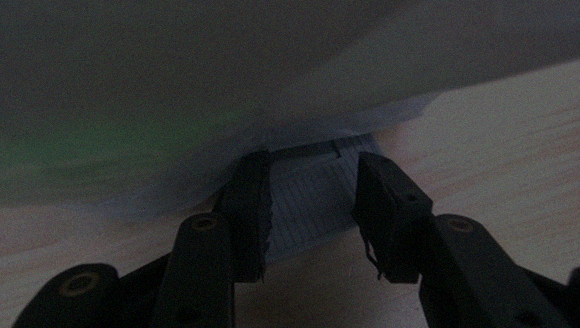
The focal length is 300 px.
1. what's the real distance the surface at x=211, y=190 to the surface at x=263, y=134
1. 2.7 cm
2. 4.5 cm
1
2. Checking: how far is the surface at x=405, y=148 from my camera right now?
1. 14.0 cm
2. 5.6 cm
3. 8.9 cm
1
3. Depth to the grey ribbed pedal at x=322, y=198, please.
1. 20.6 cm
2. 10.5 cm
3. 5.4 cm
2
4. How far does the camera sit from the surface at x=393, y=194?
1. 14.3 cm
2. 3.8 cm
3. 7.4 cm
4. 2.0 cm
3
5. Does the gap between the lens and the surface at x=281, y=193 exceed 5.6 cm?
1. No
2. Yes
2
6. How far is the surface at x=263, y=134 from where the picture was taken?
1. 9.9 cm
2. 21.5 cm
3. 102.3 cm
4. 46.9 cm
1
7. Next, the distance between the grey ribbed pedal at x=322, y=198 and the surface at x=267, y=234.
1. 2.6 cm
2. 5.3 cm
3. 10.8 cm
1
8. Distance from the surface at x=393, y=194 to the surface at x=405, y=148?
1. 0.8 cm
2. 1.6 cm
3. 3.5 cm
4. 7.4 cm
4
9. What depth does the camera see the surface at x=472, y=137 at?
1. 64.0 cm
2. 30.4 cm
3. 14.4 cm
3
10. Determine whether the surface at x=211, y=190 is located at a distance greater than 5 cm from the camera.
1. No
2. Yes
2
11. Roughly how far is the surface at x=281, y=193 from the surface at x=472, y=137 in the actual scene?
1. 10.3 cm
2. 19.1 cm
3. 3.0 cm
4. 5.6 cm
1
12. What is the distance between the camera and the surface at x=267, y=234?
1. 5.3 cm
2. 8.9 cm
2
